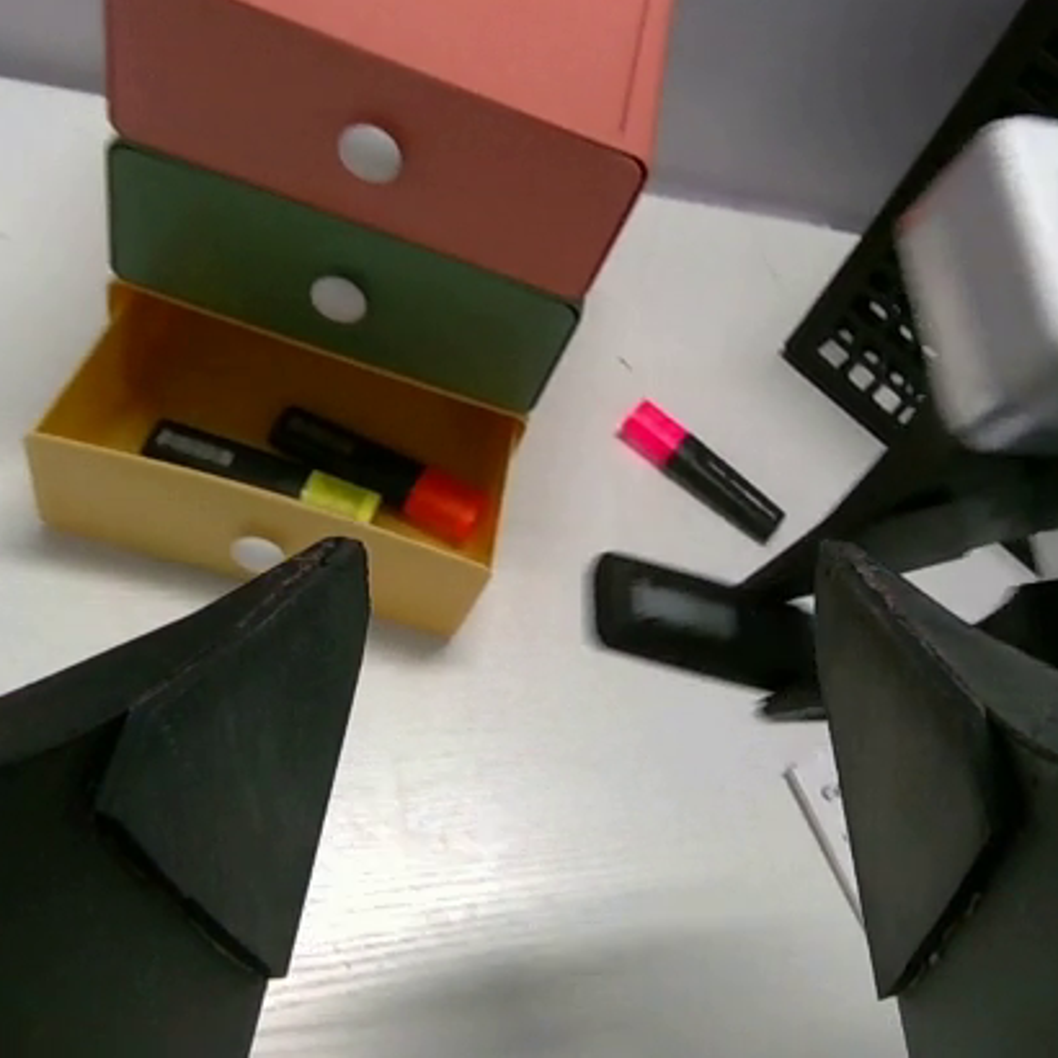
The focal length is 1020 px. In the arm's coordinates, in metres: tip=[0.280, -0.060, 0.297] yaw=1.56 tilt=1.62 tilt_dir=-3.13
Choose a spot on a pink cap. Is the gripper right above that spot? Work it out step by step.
Pink cap: pixel (651, 432)
Going straight down, the gripper lands at: (294, 1013)
Gap right in the image ≈ 0.128 m
Gap up in the image ≈ 0.301 m
Image right, in the arm's axes = (cos(yaw), sin(yaw)) = (cos(1.56), sin(1.56)) = (0.011, 1.000)
Image up, in the arm's axes = (-sin(yaw), cos(yaw)) = (-1.000, 0.011)
Move = gap right × image right + gap up × image up = 0.128 × (0.011, 1.000) + 0.301 × (-1.000, 0.011) = (-0.300, 0.131) m
New position = tip + move = (0.280, -0.060) + (-0.300, 0.131) = (-0.020, 0.071) m
Length of the move = √((-0.300)² + 0.131²) = 0.327 m
Lined up (within 0.02 m)? 0.327 ≥ 0.02, so no
